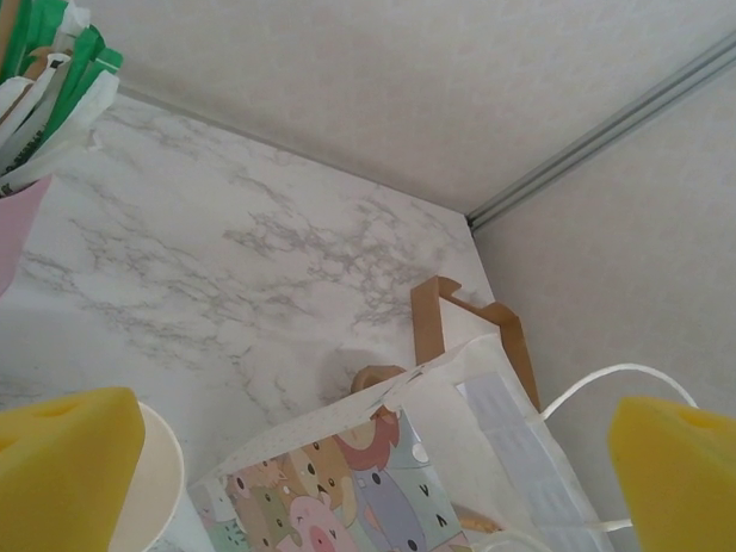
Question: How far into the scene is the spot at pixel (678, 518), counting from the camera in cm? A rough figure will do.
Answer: 8 cm

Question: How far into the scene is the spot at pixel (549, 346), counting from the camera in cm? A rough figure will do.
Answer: 88 cm

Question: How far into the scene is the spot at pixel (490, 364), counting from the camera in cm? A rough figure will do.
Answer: 31 cm

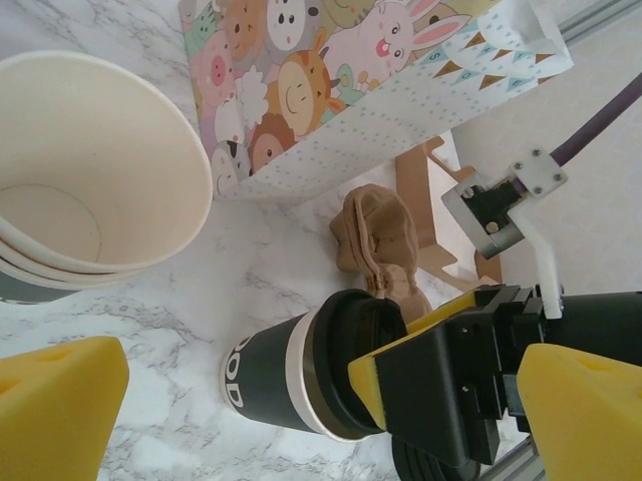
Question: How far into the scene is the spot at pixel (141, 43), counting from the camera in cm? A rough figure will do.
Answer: 34 cm

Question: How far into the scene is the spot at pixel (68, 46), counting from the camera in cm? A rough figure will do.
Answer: 30 cm

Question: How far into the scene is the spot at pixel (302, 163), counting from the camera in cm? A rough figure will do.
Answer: 30 cm

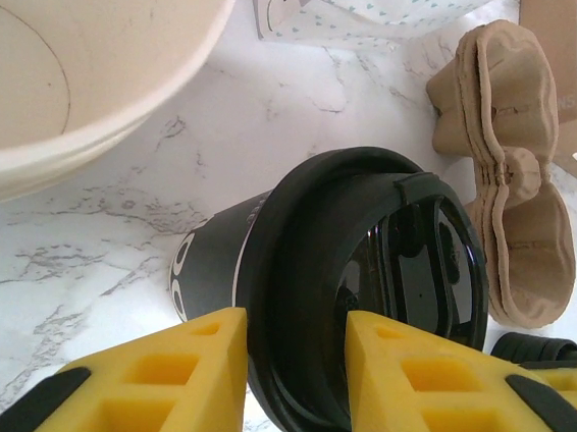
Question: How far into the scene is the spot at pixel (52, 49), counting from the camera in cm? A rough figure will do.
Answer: 14 cm

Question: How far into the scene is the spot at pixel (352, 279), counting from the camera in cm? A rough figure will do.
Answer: 9 cm

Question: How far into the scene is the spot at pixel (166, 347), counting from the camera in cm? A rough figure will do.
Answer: 7 cm

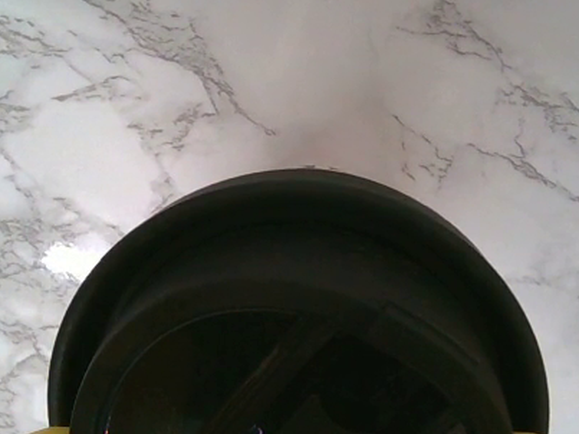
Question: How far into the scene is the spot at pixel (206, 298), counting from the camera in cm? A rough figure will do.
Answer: 8 cm

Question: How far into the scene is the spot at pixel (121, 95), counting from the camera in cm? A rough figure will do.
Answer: 20 cm

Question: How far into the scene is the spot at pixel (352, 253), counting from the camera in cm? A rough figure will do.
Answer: 9 cm

